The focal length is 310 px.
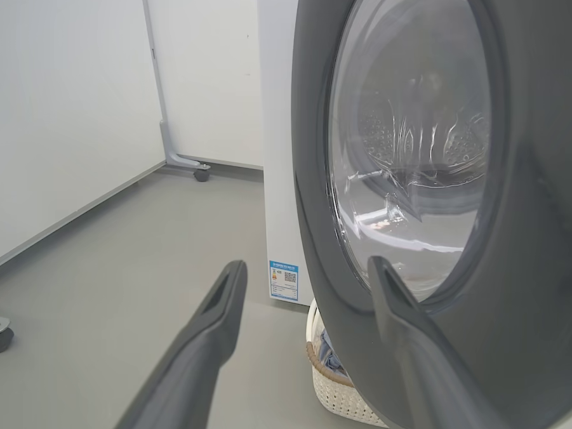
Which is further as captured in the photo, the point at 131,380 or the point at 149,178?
the point at 149,178

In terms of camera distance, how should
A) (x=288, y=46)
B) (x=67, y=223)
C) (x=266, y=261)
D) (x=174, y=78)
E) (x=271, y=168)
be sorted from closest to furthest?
(x=288, y=46)
(x=271, y=168)
(x=266, y=261)
(x=67, y=223)
(x=174, y=78)

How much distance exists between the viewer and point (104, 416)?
0.53m

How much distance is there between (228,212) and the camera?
1.14 metres

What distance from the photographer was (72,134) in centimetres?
92.9

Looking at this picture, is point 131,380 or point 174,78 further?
point 174,78

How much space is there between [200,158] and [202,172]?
0.218ft

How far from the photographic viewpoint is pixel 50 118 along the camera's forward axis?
0.86m

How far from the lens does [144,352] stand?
0.64 meters

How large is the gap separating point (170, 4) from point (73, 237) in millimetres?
853

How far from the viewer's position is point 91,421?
0.52 meters

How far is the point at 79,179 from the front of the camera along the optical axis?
97.3 centimetres

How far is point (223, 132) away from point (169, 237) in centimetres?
51.6

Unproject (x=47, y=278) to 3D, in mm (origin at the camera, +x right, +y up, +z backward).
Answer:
(-629, -168, -829)

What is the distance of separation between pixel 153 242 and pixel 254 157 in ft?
1.77

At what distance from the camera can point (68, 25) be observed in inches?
34.00

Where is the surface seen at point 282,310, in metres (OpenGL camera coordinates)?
(-0.006, -0.230, -0.739)

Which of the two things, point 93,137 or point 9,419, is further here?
point 93,137

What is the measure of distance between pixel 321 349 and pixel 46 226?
2.741 ft

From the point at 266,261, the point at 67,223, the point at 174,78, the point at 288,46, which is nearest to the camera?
the point at 288,46

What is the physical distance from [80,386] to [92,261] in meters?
0.40

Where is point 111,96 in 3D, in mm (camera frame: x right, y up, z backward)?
(-567, 384, -1048)

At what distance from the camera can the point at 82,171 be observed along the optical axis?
0.98 meters
